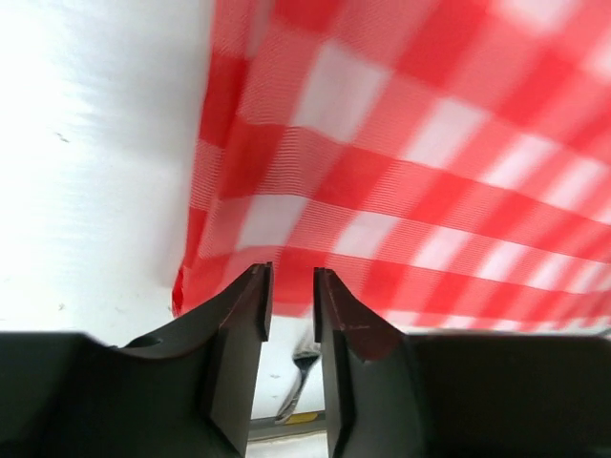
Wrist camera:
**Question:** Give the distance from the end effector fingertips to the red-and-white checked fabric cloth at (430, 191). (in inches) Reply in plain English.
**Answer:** From the fingertips, the distance to the red-and-white checked fabric cloth at (430, 191) comes to 3.8 inches.

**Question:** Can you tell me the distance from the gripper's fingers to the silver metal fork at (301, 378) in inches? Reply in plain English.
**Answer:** Distance from the fingertips to the silver metal fork at (301, 378): 8.1 inches.

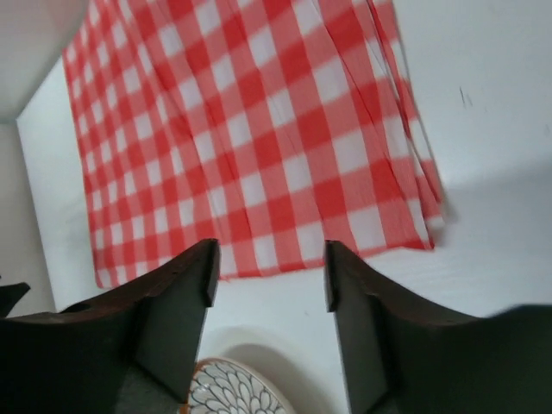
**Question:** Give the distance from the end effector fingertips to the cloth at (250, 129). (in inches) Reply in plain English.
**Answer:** From the fingertips, the distance to the cloth at (250, 129) comes to 8.6 inches.

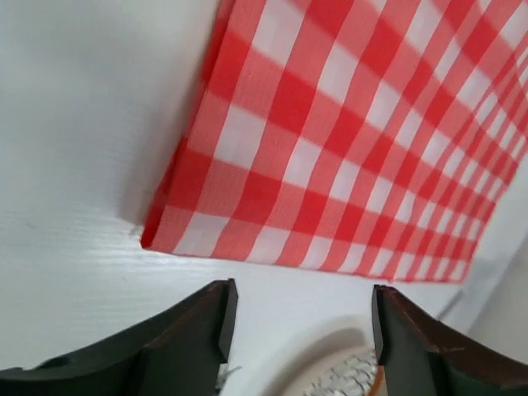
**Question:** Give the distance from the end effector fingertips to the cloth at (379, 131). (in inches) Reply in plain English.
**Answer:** From the fingertips, the distance to the cloth at (379, 131) comes to 8.6 inches.

